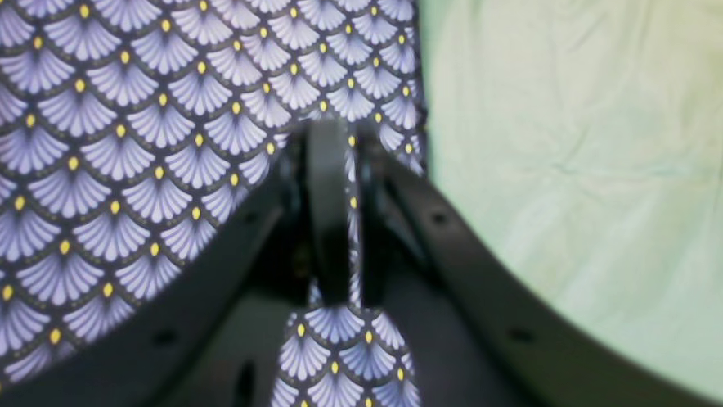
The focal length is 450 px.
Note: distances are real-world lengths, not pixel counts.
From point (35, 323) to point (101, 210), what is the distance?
0.056 meters

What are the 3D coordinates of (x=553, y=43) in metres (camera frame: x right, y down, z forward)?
(0.162, -0.135, 0.378)

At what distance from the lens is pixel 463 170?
0.313 metres

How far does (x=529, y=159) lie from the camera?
13.54 inches

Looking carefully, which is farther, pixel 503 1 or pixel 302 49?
pixel 503 1

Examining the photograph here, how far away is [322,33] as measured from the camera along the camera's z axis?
0.281 metres

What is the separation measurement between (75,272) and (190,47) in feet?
0.425

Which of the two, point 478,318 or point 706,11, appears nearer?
point 478,318

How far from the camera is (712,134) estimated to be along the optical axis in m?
0.469

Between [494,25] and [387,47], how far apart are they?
105 mm

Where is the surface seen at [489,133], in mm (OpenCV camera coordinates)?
(94, -52, 330)

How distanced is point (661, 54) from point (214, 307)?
0.529 meters

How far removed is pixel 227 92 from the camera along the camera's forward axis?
0.248 m

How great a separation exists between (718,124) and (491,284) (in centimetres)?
55.0

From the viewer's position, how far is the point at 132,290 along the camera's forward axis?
0.214 meters

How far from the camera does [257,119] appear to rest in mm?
253

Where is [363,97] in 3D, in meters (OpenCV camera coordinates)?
(0.001, -0.069, 0.288)

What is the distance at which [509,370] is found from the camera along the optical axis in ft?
0.180

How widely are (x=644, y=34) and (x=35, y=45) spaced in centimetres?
50.6

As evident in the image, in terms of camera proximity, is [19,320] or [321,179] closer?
[321,179]

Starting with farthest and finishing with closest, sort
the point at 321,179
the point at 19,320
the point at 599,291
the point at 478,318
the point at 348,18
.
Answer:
the point at 599,291
the point at 348,18
the point at 19,320
the point at 321,179
the point at 478,318

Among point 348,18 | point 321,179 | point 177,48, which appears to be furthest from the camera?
point 348,18

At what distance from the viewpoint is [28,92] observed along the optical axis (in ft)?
0.672
